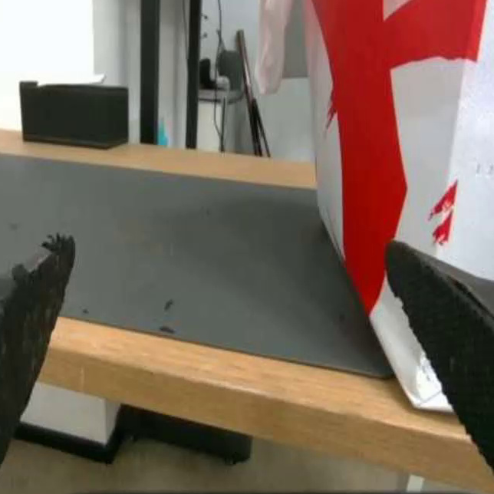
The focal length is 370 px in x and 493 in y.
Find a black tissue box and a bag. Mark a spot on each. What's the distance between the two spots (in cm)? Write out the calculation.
Black tissue box: pixel (60, 113), depth ≈ 78.6 cm
Bag: pixel (438, 70), depth ≈ 17.8 cm
Offset in the image plane ≈ 44.0 cm
Depth offset = 78.6 - 17.8 = 60.8 cm
Straight-line distance = √(offset in the image plane² + depth offset²) = √(44.0² + 60.8²) = 75.1 cm
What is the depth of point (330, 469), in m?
1.19
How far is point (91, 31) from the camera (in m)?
0.87
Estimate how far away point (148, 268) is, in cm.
33.9
